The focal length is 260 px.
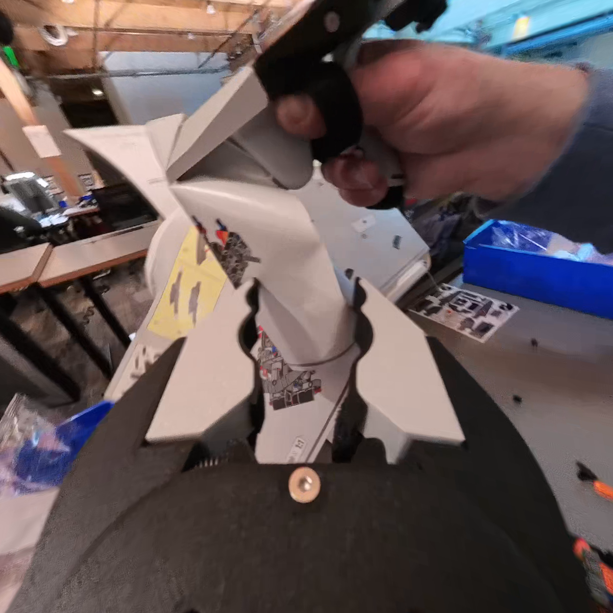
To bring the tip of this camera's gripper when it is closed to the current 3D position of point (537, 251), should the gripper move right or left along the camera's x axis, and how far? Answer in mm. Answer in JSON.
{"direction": "right", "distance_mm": 543}

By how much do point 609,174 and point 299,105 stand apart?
174 millimetres

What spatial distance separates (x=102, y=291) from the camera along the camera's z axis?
284.0cm

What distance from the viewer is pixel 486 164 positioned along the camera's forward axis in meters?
0.156

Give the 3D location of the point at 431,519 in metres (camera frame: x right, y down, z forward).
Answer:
(0.022, 0.037, 0.045)

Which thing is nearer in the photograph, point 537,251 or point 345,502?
point 345,502

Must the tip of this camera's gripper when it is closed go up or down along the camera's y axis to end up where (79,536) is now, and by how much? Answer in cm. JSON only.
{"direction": "down", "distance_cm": 5.7}

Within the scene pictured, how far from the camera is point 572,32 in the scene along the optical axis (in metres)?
4.028

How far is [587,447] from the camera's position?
30.2cm

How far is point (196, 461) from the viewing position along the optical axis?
61 mm

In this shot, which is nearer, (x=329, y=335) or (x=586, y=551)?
(x=329, y=335)

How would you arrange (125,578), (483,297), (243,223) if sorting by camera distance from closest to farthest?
(125,578) < (243,223) < (483,297)

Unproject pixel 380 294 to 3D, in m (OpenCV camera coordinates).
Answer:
(0.033, -0.005, 0.115)

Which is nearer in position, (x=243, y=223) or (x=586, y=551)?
(x=243, y=223)

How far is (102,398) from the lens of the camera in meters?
1.521

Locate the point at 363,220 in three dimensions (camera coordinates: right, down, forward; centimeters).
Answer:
(7.5, -11.3, 33.7)

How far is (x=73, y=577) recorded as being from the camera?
3.9 cm

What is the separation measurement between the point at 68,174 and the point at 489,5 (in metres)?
8.071

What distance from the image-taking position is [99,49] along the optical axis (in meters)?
4.750

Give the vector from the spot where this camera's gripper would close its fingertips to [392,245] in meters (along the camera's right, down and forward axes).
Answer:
(0.114, -0.065, 0.189)

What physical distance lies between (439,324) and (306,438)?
0.408 meters

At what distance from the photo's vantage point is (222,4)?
4767 millimetres

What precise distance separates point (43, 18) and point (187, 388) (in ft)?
22.781

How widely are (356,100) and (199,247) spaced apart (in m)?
0.166

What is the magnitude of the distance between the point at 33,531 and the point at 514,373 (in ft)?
1.827

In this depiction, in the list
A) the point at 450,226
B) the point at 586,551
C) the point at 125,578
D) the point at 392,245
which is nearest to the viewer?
the point at 125,578

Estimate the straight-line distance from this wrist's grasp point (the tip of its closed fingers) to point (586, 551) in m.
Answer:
0.306
